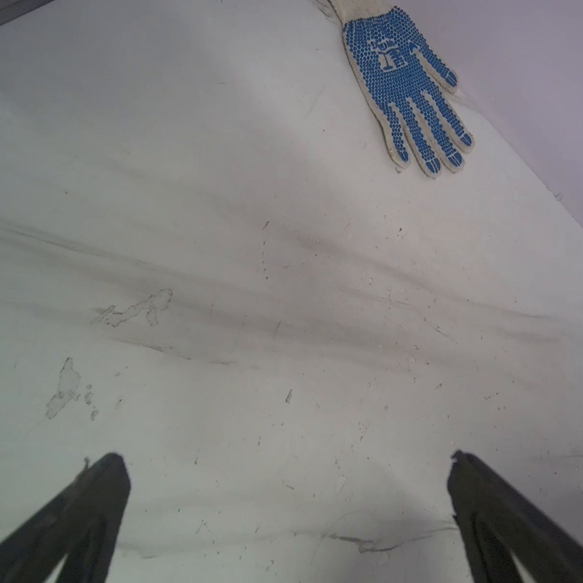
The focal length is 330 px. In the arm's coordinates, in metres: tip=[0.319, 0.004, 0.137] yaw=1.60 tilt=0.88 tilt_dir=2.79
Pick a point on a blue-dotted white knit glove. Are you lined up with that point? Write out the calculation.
Blue-dotted white knit glove: pixel (394, 61)
Where the gripper would land if lowered vertically: (213, 436)
Gap right in the image ≈ 0.160 m
Gap up in the image ≈ 0.340 m
Image right, in the arm's axes = (cos(yaw), sin(yaw)) = (cos(1.60), sin(1.60)) = (-0.029, 1.000)
Image up, in the arm's axes = (-sin(yaw), cos(yaw)) = (-1.000, -0.029)
Move = gap right * image right + gap up * image up = 0.160 * (-0.029, 1.000) + 0.340 * (-1.000, -0.029) = (-0.345, 0.150) m
Target = tip + move = (0.319, 0.004) + (-0.345, 0.150) = (-0.026, 0.154) m
Length of the move = sqrt((-0.345)^2 + 0.150^2) = 0.376 m
Lined up (within 0.02 m)? 0.376 >= 0.02, so no
